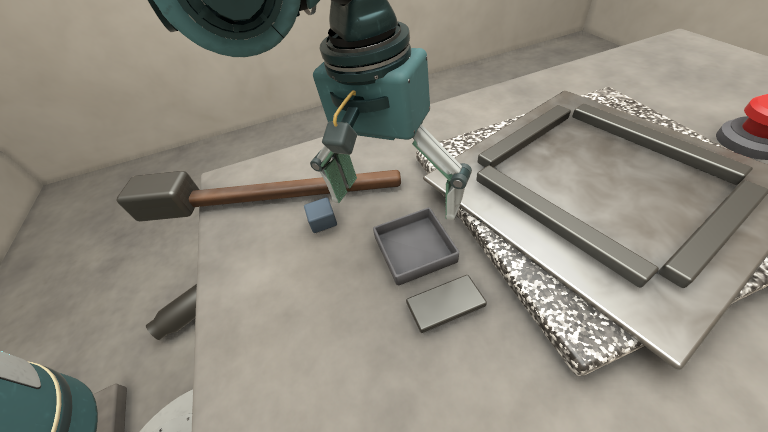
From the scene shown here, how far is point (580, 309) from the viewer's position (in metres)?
0.39

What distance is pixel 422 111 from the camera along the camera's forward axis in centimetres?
35.3

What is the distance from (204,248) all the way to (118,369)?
1.12 m

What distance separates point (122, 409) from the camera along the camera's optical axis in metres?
1.11

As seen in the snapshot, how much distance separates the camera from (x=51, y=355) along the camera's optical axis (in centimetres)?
130.0

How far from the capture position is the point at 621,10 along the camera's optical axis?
7.876 ft

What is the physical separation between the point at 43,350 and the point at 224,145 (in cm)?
137.5

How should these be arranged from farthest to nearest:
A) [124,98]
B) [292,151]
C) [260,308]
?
1. [124,98]
2. [292,151]
3. [260,308]

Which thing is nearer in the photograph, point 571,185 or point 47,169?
point 571,185

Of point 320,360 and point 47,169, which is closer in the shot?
point 320,360

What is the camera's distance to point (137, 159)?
2.18 meters

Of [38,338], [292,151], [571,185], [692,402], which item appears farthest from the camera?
[38,338]

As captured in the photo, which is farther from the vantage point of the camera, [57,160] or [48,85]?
[57,160]

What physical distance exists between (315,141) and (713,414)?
2.402 ft

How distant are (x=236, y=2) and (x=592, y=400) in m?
0.48

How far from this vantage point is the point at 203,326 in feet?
1.49

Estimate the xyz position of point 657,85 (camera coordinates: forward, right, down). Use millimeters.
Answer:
(725, 615, -294)

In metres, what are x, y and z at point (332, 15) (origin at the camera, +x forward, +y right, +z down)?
(0.307, -0.049, -0.191)

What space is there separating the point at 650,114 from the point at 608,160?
191mm

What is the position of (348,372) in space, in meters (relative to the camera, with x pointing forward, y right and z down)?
(0.394, -0.043, 0.191)

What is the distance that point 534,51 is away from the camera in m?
2.59

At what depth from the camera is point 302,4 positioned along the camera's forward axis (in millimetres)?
259

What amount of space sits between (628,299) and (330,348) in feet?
1.20
